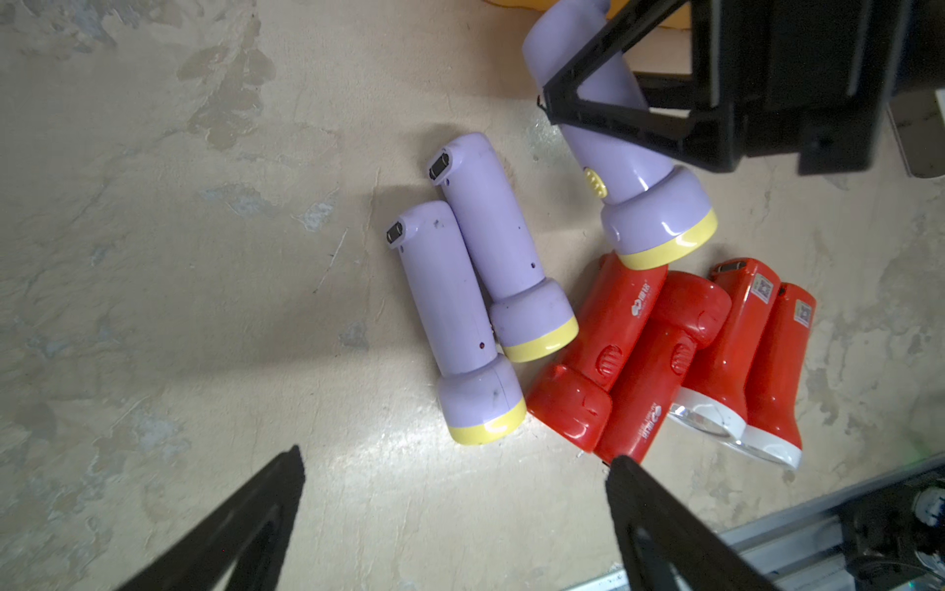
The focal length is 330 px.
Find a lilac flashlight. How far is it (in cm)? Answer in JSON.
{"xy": [533, 314], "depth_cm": 17.4}
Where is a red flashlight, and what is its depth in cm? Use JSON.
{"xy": [566, 399], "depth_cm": 18.0}
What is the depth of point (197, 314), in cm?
17.5
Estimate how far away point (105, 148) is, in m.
0.17
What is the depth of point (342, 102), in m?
0.19
